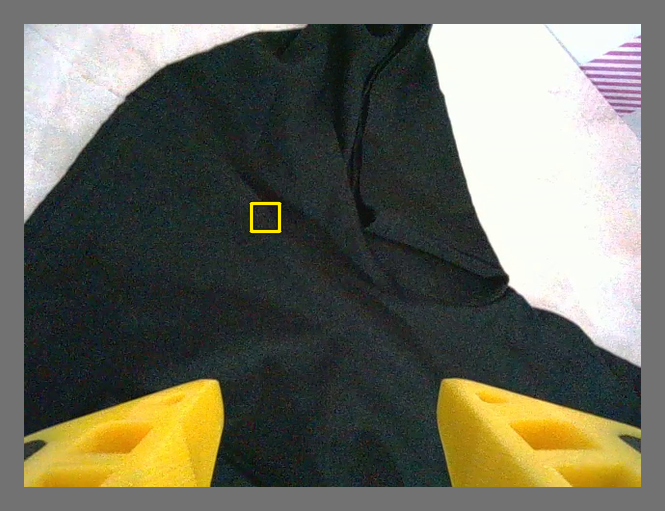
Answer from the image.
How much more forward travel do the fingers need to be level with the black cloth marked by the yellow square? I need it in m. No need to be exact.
approx. 0.10 m

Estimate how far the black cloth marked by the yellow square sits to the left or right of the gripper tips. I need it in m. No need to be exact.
left 0.03 m

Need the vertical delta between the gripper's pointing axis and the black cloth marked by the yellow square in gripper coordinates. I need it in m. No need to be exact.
up 0.01 m

